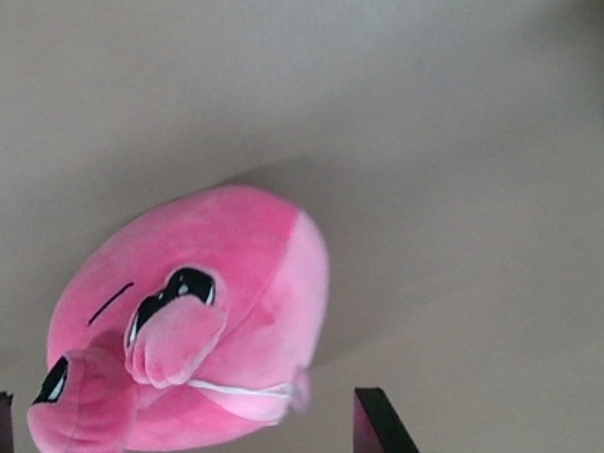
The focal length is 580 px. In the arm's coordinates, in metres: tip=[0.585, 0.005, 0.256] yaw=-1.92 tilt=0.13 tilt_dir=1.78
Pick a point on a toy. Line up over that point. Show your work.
Toy: at (186, 325)
Where the gripper would land: (218, 283)
Error right in the picture ≈ -0.011 m
Error up in the picture ≈ -0.010 m
Picture right, in the arm's axes = (cos(yaw), sin(yaw)) = (cos(-1.92), sin(-1.92)) = (-0.342, -0.940)
Picture up, in the arm's axes = (-sin(yaw), cos(yaw)) = (0.940, -0.342)
Move = error right × picture right + error up × picture up = -0.011 × (-0.342, -0.940) + (-0.010) × (0.940, -0.342) = (-0.006, 0.014) m
New position = tip + move = (0.585, 0.005) + (-0.006, 0.014) = (0.579, 0.019) m
Distance to move = √((-0.006)² + 0.014²) = 0.015 m
Lined up before the move (within 0.02 m)? 0.015 < 0.02, so yes
